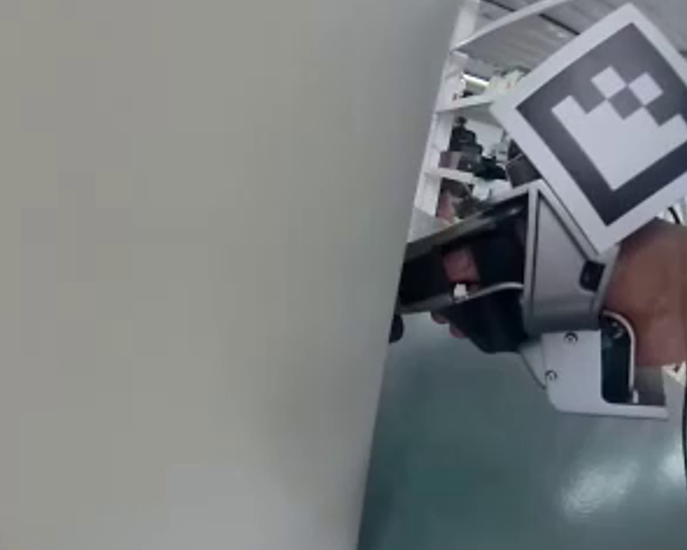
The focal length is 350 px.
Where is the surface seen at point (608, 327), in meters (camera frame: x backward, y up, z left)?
(-0.118, -0.015, -0.107)

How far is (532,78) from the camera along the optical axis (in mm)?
100

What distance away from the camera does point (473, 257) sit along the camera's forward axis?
141 mm

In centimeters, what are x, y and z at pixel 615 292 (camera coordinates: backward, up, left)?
(-11.0, 0.0, -10.1)

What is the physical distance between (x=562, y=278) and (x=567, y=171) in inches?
1.38

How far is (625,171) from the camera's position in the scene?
3.38 inches

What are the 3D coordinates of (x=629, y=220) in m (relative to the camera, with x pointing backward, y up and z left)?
(-0.087, 0.023, -0.082)

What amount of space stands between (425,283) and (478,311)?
4.8 centimetres

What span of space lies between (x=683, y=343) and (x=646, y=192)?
6.9 cm

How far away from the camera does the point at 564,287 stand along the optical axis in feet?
0.347

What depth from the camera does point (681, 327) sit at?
0.096 metres

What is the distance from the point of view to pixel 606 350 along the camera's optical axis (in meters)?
0.120

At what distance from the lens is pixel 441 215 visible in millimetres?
2667

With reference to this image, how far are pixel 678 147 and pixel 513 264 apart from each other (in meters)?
0.071

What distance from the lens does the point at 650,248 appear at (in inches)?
4.00

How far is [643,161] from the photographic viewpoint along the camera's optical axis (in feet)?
0.270
